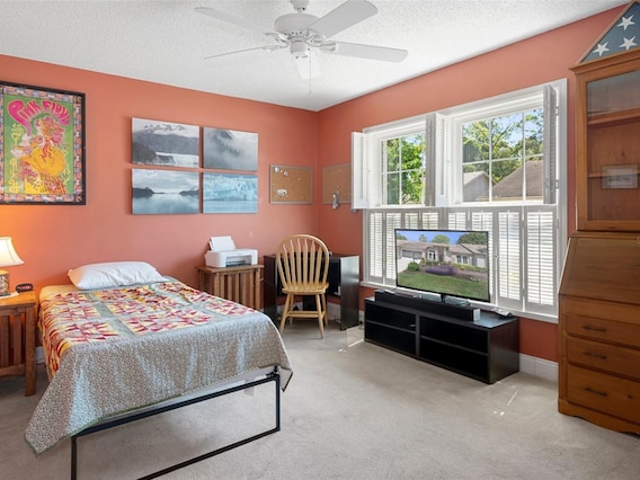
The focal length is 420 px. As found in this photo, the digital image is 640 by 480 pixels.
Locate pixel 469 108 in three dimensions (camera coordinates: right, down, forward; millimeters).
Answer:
(1263, -1111, 3598)

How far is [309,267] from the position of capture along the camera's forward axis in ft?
15.1

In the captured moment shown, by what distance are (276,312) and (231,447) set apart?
256cm

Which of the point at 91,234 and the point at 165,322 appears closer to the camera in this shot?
the point at 165,322

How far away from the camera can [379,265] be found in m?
4.58

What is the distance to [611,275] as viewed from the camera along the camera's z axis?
2.41m

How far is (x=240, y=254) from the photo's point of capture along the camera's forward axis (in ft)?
14.2

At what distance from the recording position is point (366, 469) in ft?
6.59

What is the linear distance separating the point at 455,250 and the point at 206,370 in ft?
7.12

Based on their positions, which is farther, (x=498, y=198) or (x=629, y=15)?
(x=498, y=198)

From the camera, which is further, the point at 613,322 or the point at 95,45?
the point at 95,45

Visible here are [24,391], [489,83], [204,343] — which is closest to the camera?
[204,343]

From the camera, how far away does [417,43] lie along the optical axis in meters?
3.22

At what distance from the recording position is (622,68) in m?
2.44

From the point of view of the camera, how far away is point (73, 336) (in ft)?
6.65

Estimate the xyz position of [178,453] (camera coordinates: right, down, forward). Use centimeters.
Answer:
(-72, 108, 215)

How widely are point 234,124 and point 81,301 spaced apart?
2546mm

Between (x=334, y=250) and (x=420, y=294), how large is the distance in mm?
1571

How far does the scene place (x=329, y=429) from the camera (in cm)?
239

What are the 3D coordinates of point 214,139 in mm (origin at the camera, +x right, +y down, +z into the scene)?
(-1117, -1070, 4487)

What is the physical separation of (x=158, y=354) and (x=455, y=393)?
196cm

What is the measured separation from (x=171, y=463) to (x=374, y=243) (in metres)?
3.05

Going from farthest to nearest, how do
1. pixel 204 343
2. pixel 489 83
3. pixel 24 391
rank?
pixel 489 83 > pixel 24 391 > pixel 204 343
